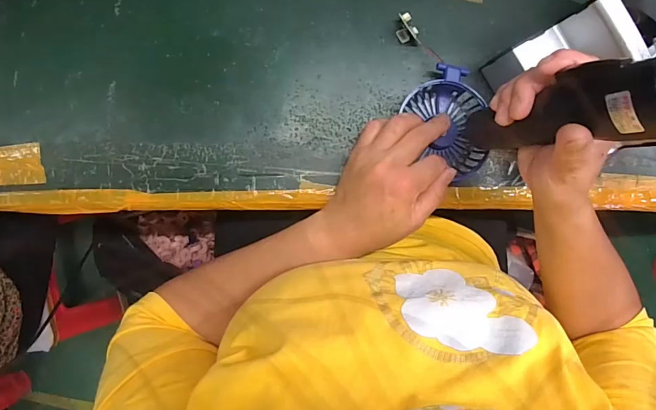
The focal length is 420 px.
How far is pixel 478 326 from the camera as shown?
26.7 centimetres

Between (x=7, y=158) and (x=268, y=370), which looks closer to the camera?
(x=268, y=370)

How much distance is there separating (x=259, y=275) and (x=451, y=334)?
16.9 cm

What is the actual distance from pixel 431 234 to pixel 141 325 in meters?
0.311

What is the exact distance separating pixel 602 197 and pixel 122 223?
2.883ft

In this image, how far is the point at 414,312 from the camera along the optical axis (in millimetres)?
272

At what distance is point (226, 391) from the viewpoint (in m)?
0.230

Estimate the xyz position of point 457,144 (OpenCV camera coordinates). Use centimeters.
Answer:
(12.3, -5.8, 38.4)

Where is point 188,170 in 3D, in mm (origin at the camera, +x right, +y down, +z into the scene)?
(-131, -33, 380)

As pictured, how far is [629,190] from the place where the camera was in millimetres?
385

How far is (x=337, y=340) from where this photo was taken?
10.14 inches

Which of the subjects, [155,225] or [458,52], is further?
[155,225]

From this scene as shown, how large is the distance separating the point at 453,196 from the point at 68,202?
0.389 m

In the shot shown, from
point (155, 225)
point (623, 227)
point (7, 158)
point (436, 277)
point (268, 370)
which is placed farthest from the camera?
point (623, 227)

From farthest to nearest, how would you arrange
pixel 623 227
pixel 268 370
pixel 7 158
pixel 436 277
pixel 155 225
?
pixel 623 227
pixel 155 225
pixel 7 158
pixel 436 277
pixel 268 370

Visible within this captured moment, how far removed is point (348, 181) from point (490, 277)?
0.140 metres

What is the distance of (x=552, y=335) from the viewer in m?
0.249

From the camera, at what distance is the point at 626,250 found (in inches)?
44.08

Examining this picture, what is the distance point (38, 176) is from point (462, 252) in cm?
47.2

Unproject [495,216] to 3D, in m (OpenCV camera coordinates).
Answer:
(0.246, 0.015, 0.585)

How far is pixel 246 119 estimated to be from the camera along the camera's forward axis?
0.382 m

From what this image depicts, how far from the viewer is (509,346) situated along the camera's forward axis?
0.251 metres

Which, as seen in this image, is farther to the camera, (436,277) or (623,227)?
(623,227)
